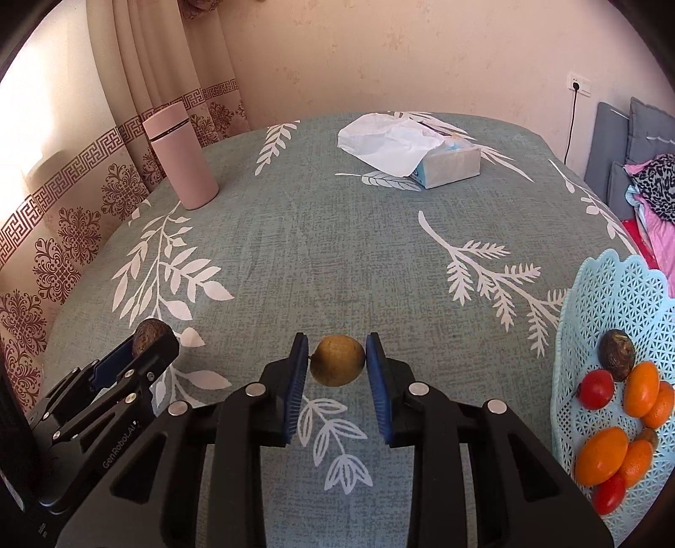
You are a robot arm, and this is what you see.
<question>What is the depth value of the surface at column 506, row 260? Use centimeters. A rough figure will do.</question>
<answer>about 19 cm</answer>
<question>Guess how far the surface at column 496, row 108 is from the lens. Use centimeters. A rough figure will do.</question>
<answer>about 76 cm</answer>
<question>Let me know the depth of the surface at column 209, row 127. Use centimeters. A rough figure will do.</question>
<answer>about 60 cm</answer>
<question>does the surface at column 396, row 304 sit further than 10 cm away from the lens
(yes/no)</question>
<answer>yes</answer>
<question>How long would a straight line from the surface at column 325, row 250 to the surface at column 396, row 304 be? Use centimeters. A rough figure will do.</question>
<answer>about 8 cm</answer>
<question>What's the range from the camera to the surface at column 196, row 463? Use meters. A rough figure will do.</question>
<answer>about 0.05 m</answer>
